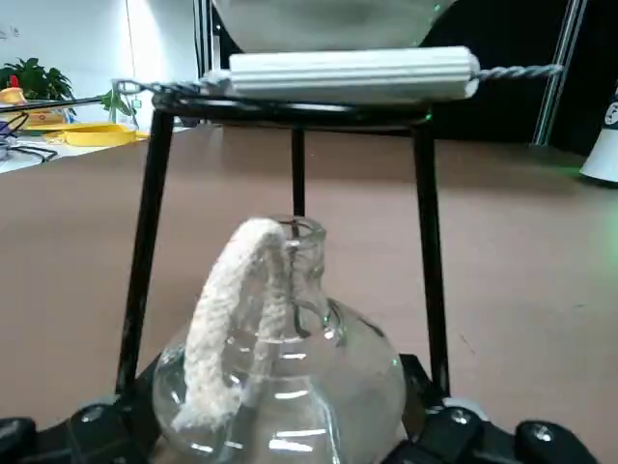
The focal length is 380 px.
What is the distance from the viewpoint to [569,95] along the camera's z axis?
1.197 meters

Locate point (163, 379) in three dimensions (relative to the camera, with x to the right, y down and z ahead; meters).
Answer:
(-0.047, 0.045, 0.118)

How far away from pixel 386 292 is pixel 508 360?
0.283 feet

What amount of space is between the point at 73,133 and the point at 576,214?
949mm

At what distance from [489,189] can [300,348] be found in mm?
541

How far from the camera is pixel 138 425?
108 mm

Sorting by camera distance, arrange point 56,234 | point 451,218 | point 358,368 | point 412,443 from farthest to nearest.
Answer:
point 451,218 → point 56,234 → point 358,368 → point 412,443

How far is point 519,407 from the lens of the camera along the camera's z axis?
0.168 metres

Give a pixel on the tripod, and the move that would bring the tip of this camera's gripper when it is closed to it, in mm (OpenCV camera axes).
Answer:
(298,174), offset (2, -84, 46)

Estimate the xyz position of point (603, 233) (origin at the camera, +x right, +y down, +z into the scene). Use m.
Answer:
(0.321, -0.004, 0.408)

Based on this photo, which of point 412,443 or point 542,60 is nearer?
point 412,443

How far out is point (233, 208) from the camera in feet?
1.390

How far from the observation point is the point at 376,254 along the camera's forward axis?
1.059 feet

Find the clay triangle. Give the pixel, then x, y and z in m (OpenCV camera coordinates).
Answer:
[343,73], at (0.008, -0.040, 0.091)

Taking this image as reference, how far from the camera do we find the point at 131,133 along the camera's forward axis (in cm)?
90.4

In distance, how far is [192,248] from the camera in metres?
0.314

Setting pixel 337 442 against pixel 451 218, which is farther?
pixel 451 218

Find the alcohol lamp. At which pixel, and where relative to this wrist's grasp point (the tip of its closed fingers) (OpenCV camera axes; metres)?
(280,377), offset (-0.002, -0.005, -0.034)

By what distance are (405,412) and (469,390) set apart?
0.070 meters

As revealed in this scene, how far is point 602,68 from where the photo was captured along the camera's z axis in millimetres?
1059
